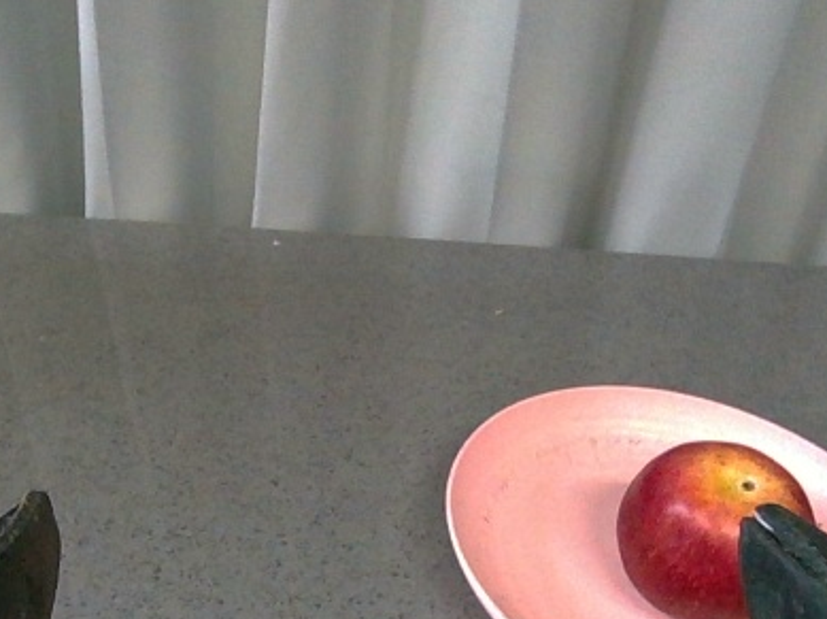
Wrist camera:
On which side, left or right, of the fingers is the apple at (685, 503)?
right

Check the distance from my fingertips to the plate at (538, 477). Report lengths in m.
approx. 0.39 metres

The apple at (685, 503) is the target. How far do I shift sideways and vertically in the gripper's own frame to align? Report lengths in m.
0.15 metres to the right; 0.17 metres down

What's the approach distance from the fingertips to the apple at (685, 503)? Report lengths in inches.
approx. 8 inches

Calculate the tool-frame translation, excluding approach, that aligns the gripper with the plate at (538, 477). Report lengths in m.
0.12 metres to the right; 0.22 metres down

